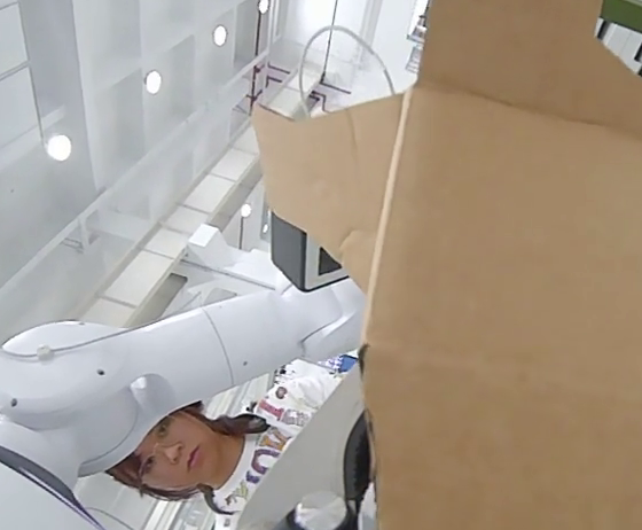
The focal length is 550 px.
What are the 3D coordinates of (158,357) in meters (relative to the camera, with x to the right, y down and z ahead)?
(-0.150, 0.084, 0.519)

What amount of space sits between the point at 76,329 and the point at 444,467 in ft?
1.76

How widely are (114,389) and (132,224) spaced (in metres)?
6.06

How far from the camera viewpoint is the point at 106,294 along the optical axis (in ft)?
19.20

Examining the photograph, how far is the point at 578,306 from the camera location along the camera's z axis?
7.5 cm

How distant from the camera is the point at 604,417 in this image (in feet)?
0.20

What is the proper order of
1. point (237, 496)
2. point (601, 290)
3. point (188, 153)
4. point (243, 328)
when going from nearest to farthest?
1. point (601, 290)
2. point (243, 328)
3. point (237, 496)
4. point (188, 153)

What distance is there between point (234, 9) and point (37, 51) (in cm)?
261.7

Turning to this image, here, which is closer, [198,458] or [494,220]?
[494,220]

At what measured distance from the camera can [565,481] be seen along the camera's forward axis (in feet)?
0.18

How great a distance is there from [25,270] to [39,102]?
59.13 inches

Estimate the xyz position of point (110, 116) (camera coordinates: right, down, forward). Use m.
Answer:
(-2.019, -1.406, 5.822)

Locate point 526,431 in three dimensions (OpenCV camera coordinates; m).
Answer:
(0.024, 0.020, 0.061)

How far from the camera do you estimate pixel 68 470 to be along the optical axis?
483mm

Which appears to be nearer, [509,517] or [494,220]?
[509,517]

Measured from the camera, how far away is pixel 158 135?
21.352ft

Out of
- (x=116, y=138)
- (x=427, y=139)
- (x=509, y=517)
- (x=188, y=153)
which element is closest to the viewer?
(x=509, y=517)

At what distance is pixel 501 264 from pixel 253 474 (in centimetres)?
95.7

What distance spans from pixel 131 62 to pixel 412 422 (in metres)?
6.28

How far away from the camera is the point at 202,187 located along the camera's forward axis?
22.478ft

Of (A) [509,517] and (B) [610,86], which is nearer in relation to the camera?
(A) [509,517]

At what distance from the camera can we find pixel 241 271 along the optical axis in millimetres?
6244

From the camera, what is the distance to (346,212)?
146mm
